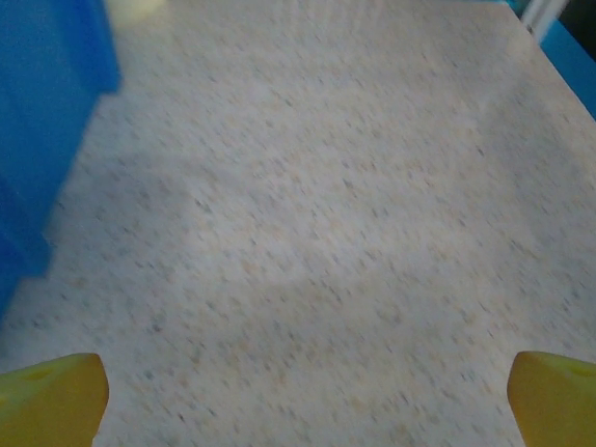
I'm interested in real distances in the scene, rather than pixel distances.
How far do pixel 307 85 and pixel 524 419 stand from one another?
258mm

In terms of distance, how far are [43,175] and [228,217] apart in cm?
9.2

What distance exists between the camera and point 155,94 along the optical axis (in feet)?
0.892

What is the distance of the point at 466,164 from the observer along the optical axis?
0.877 feet

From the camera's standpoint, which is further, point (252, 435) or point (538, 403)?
point (252, 435)

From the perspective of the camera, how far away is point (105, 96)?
0.265 metres

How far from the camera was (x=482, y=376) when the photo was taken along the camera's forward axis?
0.185 m

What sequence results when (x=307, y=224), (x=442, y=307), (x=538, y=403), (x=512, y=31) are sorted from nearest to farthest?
(x=538, y=403)
(x=442, y=307)
(x=307, y=224)
(x=512, y=31)

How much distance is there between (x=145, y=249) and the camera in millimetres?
203

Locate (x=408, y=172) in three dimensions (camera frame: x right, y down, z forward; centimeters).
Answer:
(7.0, -3.2, 25.6)

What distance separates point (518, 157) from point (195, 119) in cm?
22.0

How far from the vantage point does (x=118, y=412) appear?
160 mm

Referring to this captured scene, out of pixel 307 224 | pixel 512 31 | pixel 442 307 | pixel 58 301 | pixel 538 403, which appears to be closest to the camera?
pixel 538 403

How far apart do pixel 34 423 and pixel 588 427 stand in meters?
0.096

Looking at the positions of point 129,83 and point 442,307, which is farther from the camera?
point 129,83

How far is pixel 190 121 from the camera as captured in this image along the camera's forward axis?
0.261 m

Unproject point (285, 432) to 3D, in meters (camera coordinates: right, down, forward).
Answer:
(-0.005, 0.084, 0.162)

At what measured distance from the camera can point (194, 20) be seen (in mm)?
332

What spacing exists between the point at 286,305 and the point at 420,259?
0.078m

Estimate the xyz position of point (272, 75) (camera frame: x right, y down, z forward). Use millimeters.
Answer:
(-19, -110, 300)

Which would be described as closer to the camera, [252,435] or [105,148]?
[252,435]

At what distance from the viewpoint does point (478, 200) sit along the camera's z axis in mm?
250

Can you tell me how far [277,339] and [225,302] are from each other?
0.030m
